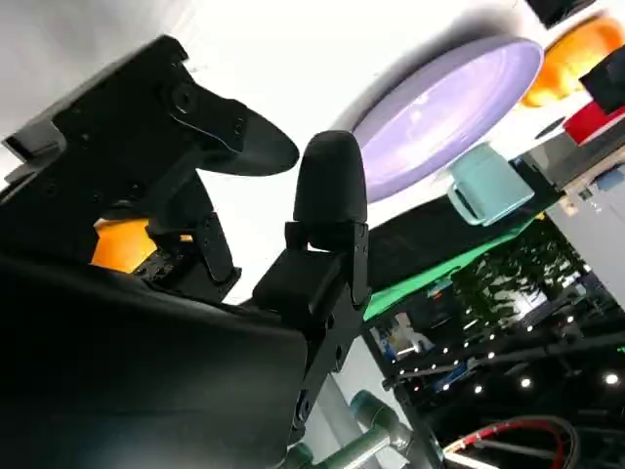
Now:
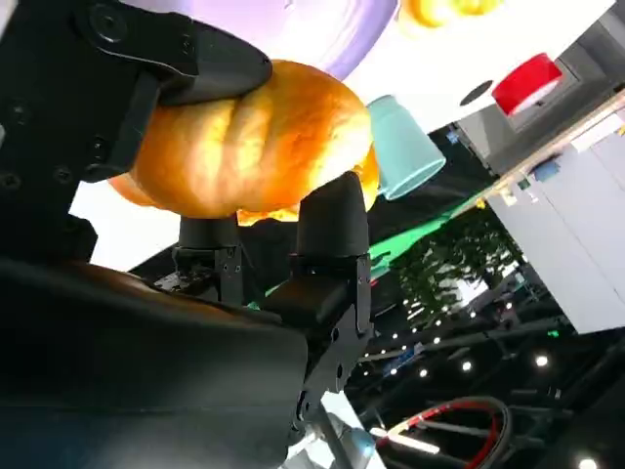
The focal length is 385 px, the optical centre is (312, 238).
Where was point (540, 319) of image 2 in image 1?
[607, 334]
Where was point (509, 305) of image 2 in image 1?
[570, 318]
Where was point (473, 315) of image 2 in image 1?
[530, 328]
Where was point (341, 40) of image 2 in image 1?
[469, 121]
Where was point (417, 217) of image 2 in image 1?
[487, 234]
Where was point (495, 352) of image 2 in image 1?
[557, 368]
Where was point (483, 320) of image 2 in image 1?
[542, 335]
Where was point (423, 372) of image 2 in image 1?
[478, 388]
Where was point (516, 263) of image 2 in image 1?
[577, 274]
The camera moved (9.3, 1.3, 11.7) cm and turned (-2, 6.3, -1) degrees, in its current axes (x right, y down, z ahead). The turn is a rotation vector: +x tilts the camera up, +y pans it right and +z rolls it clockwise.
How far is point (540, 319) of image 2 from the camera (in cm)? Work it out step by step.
In image 1: (607, 334)
Lens distortion: small
Corrected for the turn = (607, 334) rotated by (2, -6.3, 1) degrees = (541, 318)
Disparity in x = 541 − 540 = 1 px, too small to triangulate
Estimated depth ≈ 452.3 cm
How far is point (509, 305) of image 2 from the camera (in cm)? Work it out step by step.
In image 1: (570, 318)
Lens distortion: small
Corrected for the turn = (570, 318) rotated by (2, -6.3, 1) degrees = (510, 303)
Disparity in y = 303 − 305 = -2 px, too small to triangulate
Estimated depth ≈ 472.7 cm
